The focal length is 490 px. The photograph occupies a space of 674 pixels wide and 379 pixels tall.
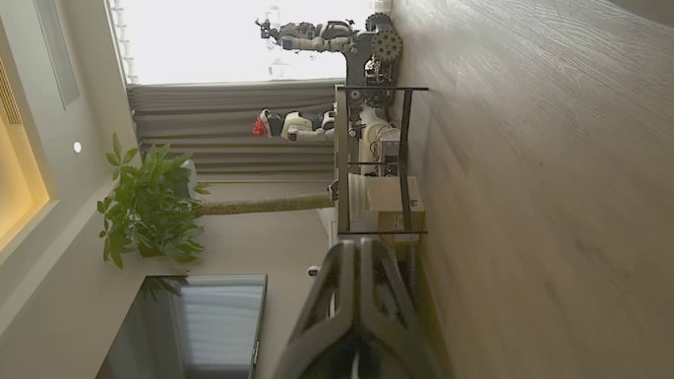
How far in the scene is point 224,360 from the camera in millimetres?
2573

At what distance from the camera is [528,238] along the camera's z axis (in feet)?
4.24

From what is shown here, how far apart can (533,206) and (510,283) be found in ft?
0.99

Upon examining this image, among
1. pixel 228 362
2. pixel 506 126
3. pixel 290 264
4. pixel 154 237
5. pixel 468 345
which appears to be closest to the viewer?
pixel 506 126

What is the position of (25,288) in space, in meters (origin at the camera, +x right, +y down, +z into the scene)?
(-2.086, 0.666, 3.350)

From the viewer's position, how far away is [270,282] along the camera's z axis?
315.1 centimetres

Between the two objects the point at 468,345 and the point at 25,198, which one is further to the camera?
the point at 25,198

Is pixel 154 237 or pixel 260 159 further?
pixel 260 159

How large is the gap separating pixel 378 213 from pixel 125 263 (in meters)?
2.07

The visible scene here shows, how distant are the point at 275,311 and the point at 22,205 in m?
2.13

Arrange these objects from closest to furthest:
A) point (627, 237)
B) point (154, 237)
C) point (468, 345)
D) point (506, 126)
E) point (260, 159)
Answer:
point (627, 237) < point (506, 126) < point (468, 345) < point (154, 237) < point (260, 159)

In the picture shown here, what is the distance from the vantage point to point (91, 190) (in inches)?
168.59

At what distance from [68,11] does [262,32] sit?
1.73 meters

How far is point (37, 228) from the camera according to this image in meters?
3.50

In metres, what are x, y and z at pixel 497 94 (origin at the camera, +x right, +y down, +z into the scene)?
(0.492, -0.289, 1.485)

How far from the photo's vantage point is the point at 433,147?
2.46 m

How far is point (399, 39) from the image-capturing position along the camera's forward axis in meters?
3.34

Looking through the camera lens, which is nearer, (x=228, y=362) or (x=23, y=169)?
(x=228, y=362)

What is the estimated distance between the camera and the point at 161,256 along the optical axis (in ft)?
12.05

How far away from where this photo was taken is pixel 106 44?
13.356 feet

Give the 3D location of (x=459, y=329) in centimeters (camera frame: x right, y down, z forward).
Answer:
(51.7, 58.9, 206.7)

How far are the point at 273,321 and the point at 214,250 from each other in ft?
2.95

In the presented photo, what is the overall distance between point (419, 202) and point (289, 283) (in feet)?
3.27
